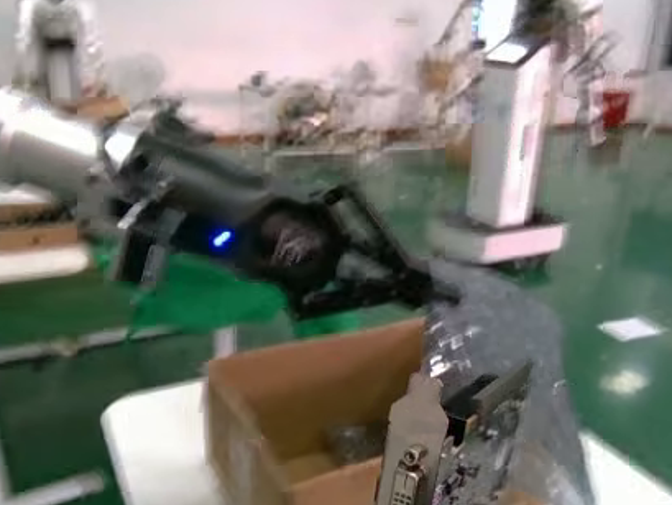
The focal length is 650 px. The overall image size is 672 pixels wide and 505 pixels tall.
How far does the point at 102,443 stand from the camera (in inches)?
78.22

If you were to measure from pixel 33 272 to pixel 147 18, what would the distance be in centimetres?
465.1

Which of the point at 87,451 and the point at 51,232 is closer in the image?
the point at 51,232

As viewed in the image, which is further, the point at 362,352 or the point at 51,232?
the point at 51,232

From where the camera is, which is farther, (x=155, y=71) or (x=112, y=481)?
(x=155, y=71)

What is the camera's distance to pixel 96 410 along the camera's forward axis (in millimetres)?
2172

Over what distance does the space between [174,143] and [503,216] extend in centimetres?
310.1

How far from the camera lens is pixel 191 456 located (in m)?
0.814

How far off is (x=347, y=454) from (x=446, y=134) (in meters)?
5.410

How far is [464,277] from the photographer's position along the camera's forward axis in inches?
18.77

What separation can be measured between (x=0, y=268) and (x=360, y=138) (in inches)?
200.04

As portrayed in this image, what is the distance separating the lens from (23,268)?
1.432 metres

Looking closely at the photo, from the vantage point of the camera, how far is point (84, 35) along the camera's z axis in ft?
16.591

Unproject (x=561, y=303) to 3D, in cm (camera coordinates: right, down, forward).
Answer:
(111.3, 25.1, 312.0)

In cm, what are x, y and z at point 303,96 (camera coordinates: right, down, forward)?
(-29.2, -141.8, 607.8)

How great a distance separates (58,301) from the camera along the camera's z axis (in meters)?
2.976

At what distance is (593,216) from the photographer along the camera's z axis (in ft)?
14.977
